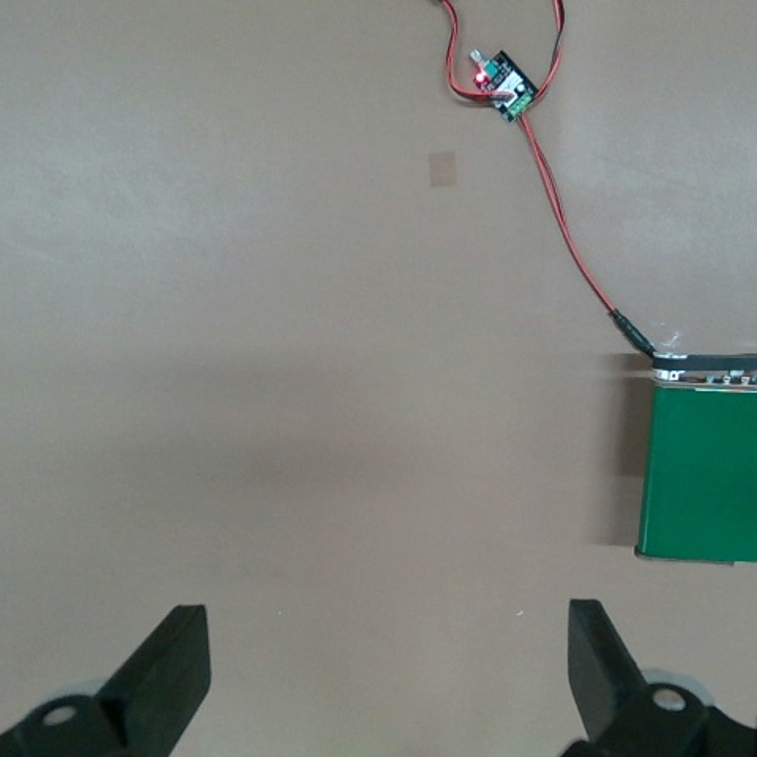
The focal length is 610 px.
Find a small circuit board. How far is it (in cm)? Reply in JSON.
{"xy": [497, 74], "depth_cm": 51.8}
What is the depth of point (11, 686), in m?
0.679
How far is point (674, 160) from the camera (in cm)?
52.8
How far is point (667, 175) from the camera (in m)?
0.531
